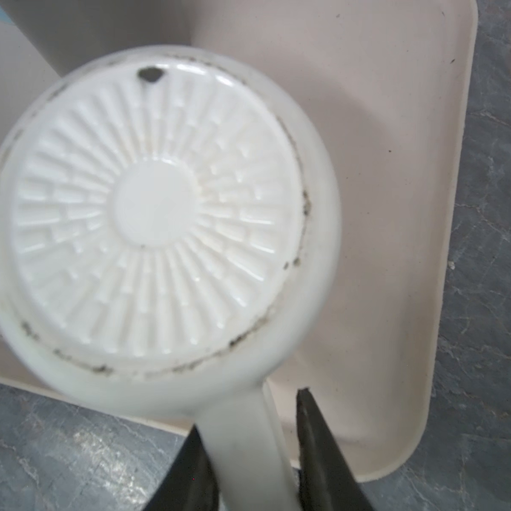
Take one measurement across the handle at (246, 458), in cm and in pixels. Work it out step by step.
Actual size ≈ 1.7 cm
Edges: (214, 469), (284, 446)
Size in pixels = √((284 - 214)² + (469 - 446)²) = 74 px
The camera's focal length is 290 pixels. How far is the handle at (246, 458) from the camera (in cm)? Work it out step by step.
Distance = focal length × actual size / size in pixels = 290 × 1.7 / 74 = 6.7 cm
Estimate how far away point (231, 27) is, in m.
0.176
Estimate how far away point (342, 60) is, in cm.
17.3
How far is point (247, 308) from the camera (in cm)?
6.6
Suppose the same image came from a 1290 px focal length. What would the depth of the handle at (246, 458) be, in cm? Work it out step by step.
Distance = focal length × actual size / size in pixels = 1290 × 1.7 / 74 = 29.6 cm
